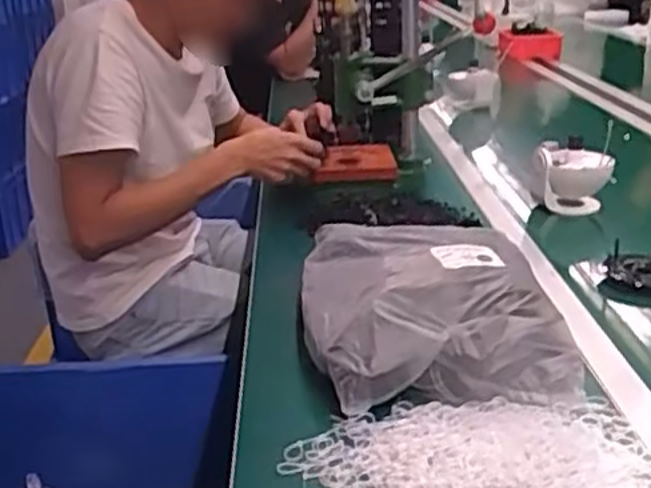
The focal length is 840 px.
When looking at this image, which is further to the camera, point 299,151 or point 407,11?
point 407,11

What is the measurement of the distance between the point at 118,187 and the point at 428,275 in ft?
1.83

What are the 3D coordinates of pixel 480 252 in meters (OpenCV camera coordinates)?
(0.171, 0.010, 0.924)

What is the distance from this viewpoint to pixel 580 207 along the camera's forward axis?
1289mm

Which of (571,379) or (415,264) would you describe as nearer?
(571,379)

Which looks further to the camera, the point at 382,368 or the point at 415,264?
the point at 415,264

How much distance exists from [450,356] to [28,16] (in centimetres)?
202.0

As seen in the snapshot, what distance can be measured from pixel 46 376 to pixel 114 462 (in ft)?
0.62

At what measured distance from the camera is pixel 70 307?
1.35 metres

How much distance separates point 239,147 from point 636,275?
0.60 m

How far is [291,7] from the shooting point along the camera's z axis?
2805 millimetres

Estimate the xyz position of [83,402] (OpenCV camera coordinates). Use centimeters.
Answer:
(-36.5, 23.8, 126.0)

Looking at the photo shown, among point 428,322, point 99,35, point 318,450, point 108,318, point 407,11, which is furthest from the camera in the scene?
point 407,11

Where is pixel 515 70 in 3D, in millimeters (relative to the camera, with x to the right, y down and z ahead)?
(617, -565, 2734)

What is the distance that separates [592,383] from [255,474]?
0.32 meters

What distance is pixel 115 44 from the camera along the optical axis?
1.12 m

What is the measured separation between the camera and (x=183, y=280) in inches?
56.77

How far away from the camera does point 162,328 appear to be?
4.463 ft

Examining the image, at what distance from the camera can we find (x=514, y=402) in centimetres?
75.6

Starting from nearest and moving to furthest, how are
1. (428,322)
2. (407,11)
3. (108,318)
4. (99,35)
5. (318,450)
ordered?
1. (318,450)
2. (428,322)
3. (99,35)
4. (108,318)
5. (407,11)

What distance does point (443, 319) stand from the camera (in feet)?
2.67

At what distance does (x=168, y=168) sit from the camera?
1.30m

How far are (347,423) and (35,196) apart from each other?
80.7 cm
